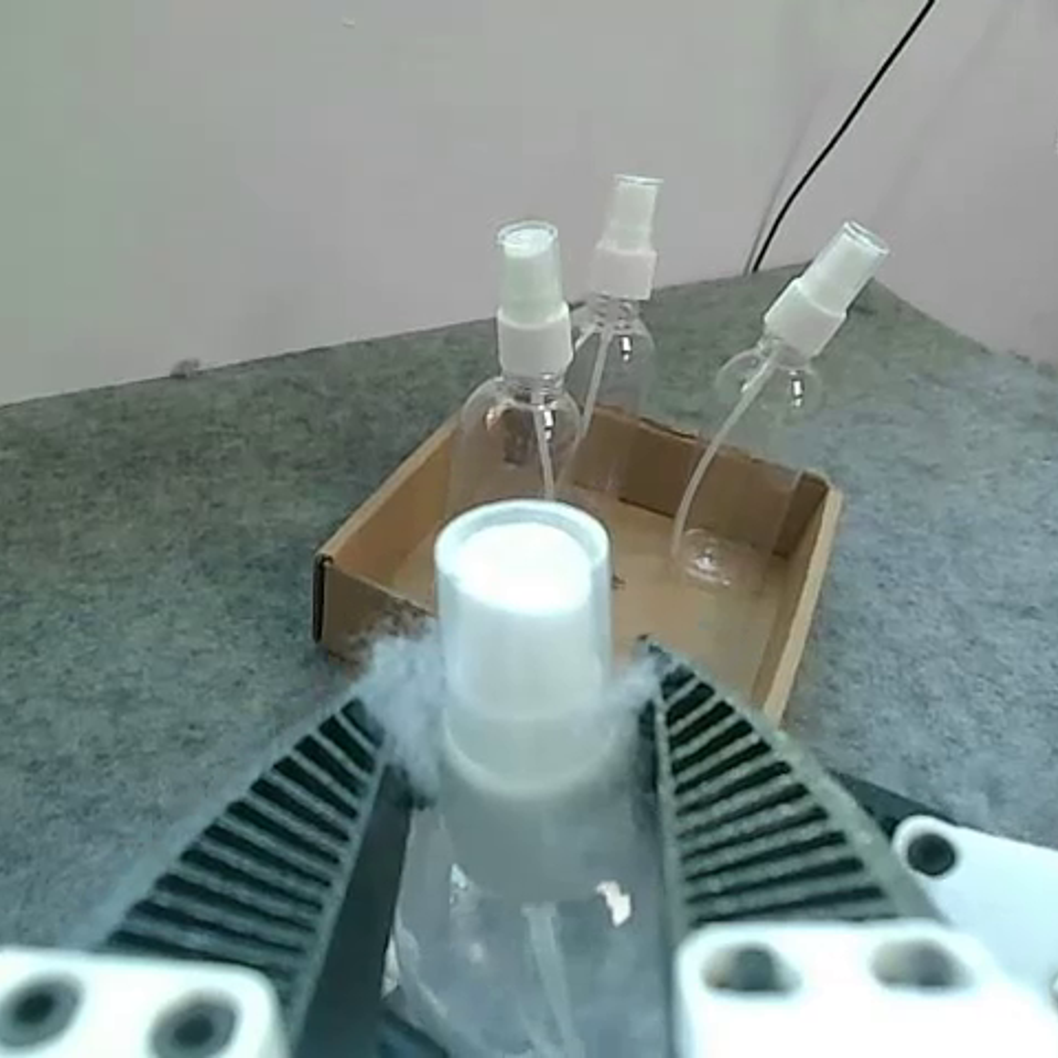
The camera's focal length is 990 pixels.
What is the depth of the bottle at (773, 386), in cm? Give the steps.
Real span ≈ 14.1 cm
Edges: (699, 583), (828, 243)
Span in pixels = √((828 − 699)² + (583 − 243)²) = 364 px
Distance = focal length × real span / span in pixels = 990 × 14.1 / 364 = 38.3 cm
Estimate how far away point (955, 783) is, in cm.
33.4
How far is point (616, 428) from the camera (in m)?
0.418
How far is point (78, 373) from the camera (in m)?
0.448
